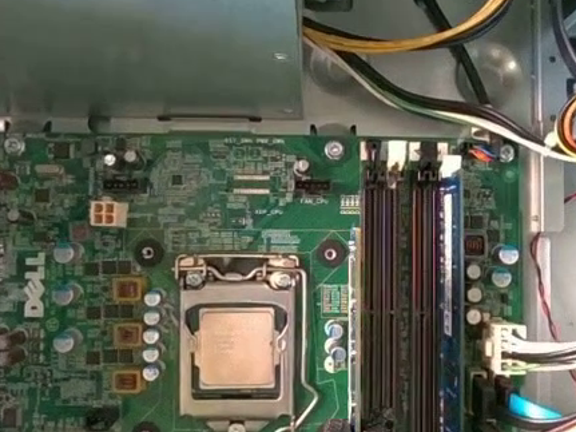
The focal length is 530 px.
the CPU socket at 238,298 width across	5 centimetres
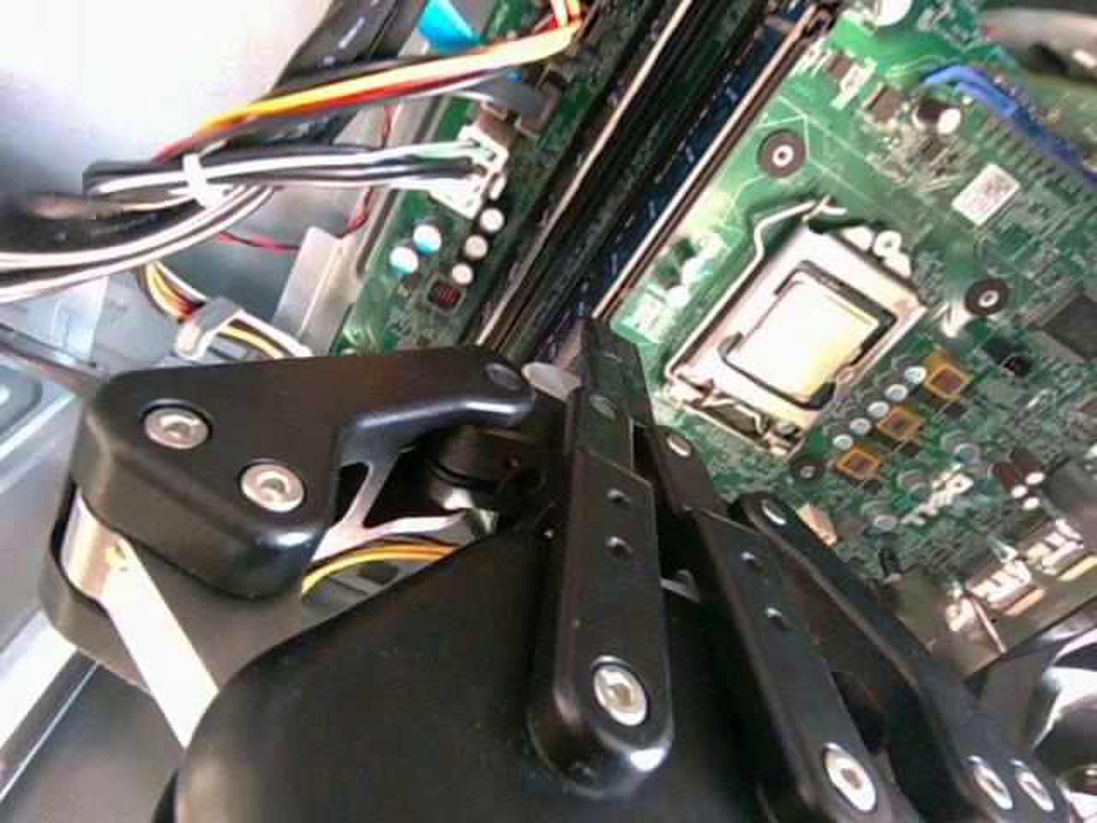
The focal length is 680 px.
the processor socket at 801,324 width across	7 centimetres
